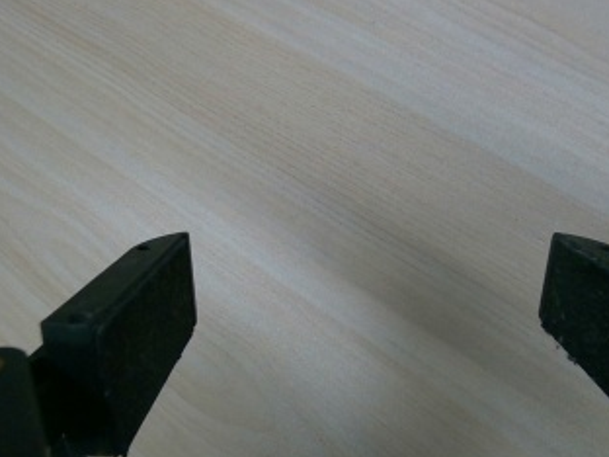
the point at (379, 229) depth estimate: 0.156 metres
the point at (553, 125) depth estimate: 0.140 metres
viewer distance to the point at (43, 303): 0.197 metres
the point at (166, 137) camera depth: 0.184 metres
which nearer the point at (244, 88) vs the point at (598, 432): the point at (598, 432)
